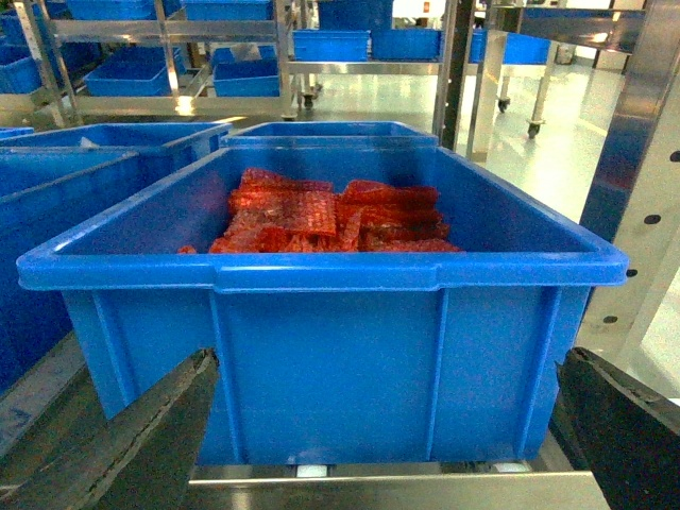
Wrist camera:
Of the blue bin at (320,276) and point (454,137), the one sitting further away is point (454,137).
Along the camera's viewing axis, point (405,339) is two hundred sixty-one millimetres out.
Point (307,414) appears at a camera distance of two hundred eighty-seven millimetres.
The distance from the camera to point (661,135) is two hundred ninety-seven millimetres.
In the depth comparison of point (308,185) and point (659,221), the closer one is point (659,221).
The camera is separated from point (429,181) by six hundred ninety-two millimetres.
